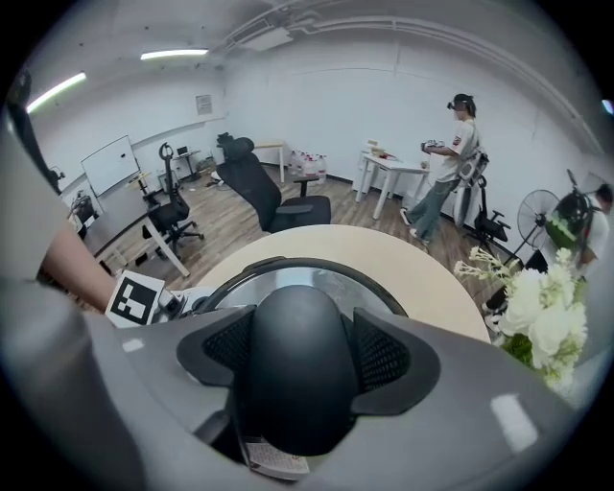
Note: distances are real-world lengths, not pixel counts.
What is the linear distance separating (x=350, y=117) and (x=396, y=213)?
185.9cm

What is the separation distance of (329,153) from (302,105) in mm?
1177

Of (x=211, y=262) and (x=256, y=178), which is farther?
(x=211, y=262)

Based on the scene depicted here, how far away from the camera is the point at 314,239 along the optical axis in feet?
1.868

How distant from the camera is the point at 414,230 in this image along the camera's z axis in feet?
5.573

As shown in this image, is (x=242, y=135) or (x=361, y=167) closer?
(x=361, y=167)

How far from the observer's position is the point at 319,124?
93.54 inches

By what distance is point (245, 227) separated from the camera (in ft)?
5.944

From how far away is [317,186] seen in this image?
8.907ft

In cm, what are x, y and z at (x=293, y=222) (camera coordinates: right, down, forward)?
(-8.7, -11.7, 101.1)

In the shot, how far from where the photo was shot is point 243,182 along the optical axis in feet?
3.260

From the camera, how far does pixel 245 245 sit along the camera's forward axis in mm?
1585

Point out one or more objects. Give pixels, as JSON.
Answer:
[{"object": "steel lid", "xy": [321, 278]}]

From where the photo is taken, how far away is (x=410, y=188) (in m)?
2.188

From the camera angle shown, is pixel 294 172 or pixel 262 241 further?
pixel 294 172

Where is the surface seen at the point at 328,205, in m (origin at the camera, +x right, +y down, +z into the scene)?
(0.216, -0.317, 1.320)

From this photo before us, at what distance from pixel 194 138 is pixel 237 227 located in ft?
12.087

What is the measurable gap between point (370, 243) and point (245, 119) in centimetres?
462.3
